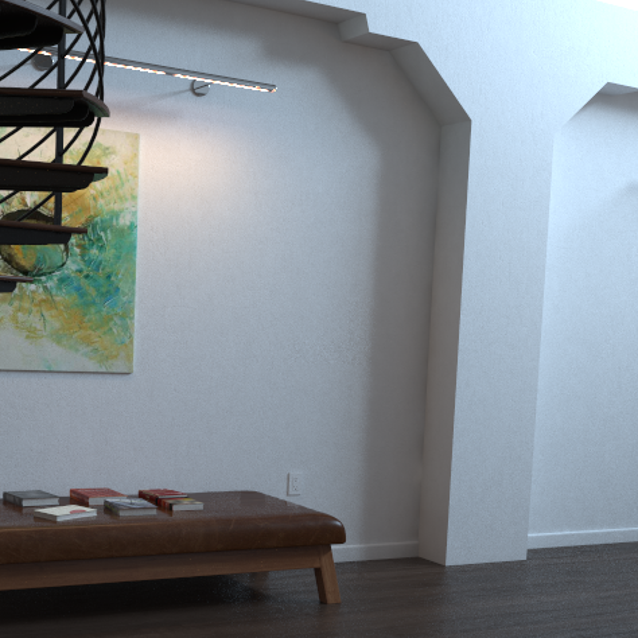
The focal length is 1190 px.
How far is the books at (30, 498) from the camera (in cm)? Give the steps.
Endpoints: (2, 499), (58, 498)
Physical size ≈ 26.3 cm
Size in the image = sqrt((58 - 2)^2 + (499 - 498)^2) = 56 px
Depth = focal length * physical size / size in the image = 1190 * 26.3 / 56 = 558.9 cm
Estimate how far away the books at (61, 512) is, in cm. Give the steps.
Endpoints: (33, 516), (96, 510)
Physical size ≈ 28.4 cm
Size in the image = sqrt((96 - 33)^2 + (516 - 510)^2) = 63 px
Depth = focal length * physical size / size in the image = 1190 * 28.4 / 63 = 536.4 cm
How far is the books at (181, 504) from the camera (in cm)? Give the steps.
Endpoints: (159, 507), (204, 504)
Physical size ≈ 21.7 cm
Size in the image = sqrt((204 - 159)^2 + (507 - 504)^2) = 45 px
Depth = focal length * physical size / size in the image = 1190 * 21.7 / 45 = 573.8 cm
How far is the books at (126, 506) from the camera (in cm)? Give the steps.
Endpoints: (103, 506), (156, 506)
Physical size ≈ 24.4 cm
Size in the image = 156 - 103 = 53 px
Depth = focal length * physical size / size in the image = 1190 * 24.4 / 53 = 547.8 cm
